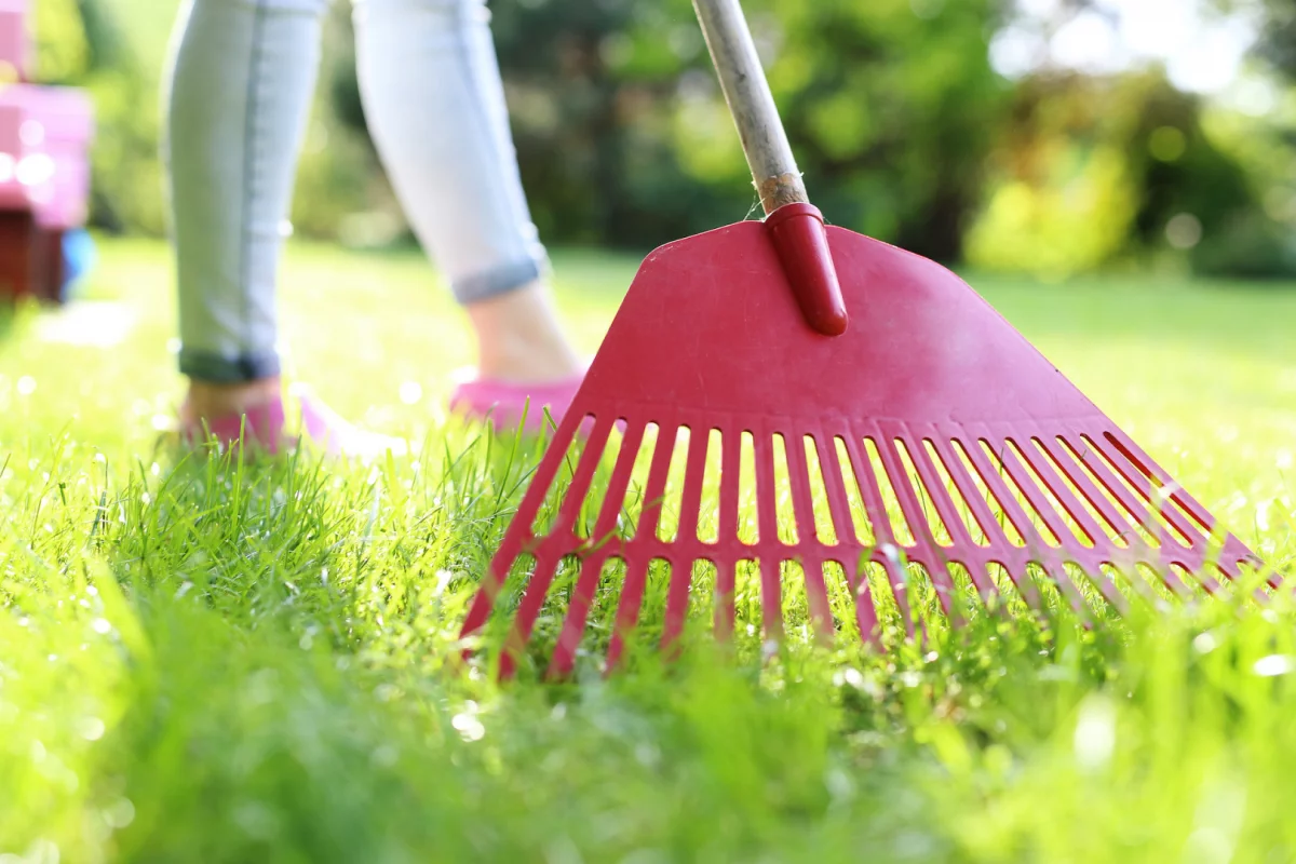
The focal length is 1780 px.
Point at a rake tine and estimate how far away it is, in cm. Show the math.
Position in the image: (566, 521)
Endpoints: (523, 645), (605, 415)
Size in the image = sqrt((605 - 523)^2 + (645 - 415)^2) = 244 px
True size ≈ 16.3 cm
Depth = focal length * true size / size in the image = 1780 * 16.3 / 244 = 118.9 cm
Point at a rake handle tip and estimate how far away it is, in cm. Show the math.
Position in the image: (809, 266)
Endpoints: (786, 205), (835, 335)
Size in the image = sqrt((835 - 786)^2 + (335 - 205)^2) = 139 px
True size ≈ 10.0 cm
Depth = focal length * true size / size in the image = 1780 * 10.0 / 139 = 128.1 cm
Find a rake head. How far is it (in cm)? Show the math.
Position in the image: (834, 455)
Endpoints: (555, 442), (1255, 558)
Size in the image = sqrt((1255 - 555)^2 + (558 - 442)^2) = 710 px
True size ≈ 50.2 cm
Depth = focal length * true size / size in the image = 1780 * 50.2 / 710 = 125.9 cm
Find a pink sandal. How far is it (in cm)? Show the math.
Position in the image: (277, 434)
Endpoints: (180, 423), (406, 444)
Size in the image = sqrt((406 - 180)^2 + (444 - 423)^2) = 227 px
True size ≈ 19.8 cm
Depth = focal length * true size / size in the image = 1780 * 19.8 / 227 = 155.3 cm
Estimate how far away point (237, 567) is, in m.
1.242
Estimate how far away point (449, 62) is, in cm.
169.5
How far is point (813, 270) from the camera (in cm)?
128.3
